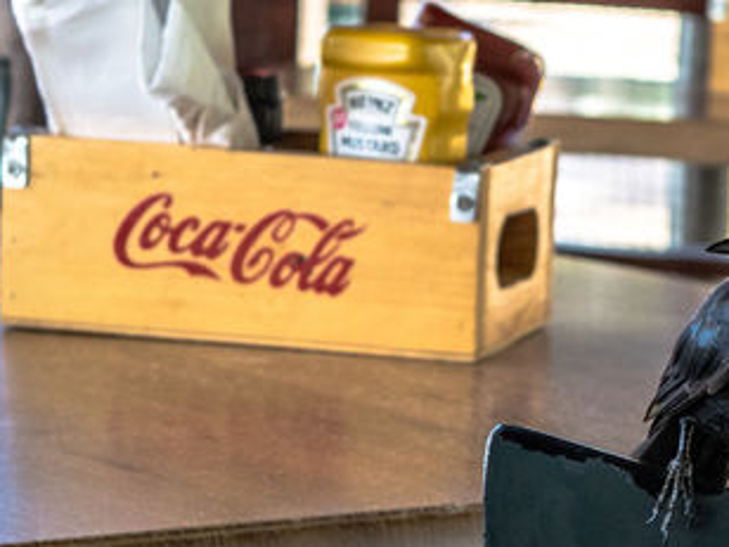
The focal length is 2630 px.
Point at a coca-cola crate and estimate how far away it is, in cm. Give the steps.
Pixel: (275, 245)
Endpoints: (5, 230), (550, 259)
Span in the image = √((550 − 5)² + (259 − 230)²) = 546 px
Actual span ≈ 31.8 cm
Depth = focal length × actual span ÷ span in the image = 2630 × 31.8 ÷ 546 = 153.2 cm
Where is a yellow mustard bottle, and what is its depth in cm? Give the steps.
Pixel: (396, 93)
Endpoints: (318, 91), (474, 95)
Span in the image = √((474 − 318)² + (95 − 91)²) = 156 px
Actual span ≈ 8.9 cm
Depth = focal length × actual span ÷ span in the image = 2630 × 8.9 ÷ 156 = 150.0 cm
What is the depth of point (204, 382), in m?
1.452
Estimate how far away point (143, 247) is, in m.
1.545
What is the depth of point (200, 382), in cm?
145.2
